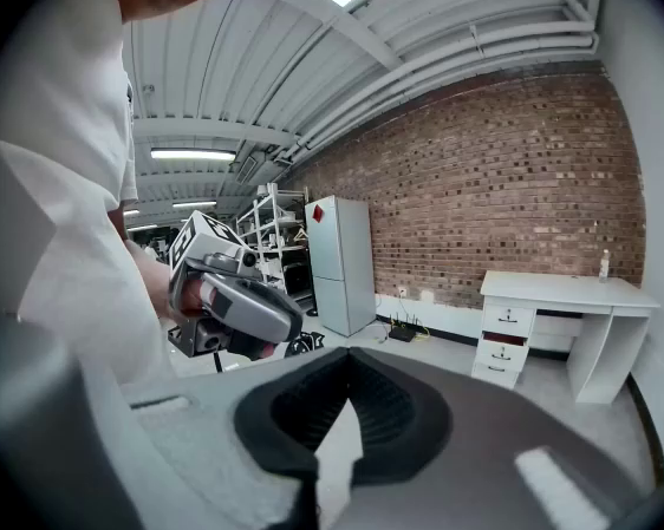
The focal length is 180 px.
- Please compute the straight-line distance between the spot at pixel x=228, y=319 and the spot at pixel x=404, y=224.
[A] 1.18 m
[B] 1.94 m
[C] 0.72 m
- B
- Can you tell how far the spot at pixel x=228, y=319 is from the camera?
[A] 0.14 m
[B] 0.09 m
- A
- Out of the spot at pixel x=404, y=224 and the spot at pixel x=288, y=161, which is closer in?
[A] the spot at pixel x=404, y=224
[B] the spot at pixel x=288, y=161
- A
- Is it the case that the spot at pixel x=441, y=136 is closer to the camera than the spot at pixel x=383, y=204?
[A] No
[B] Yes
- B
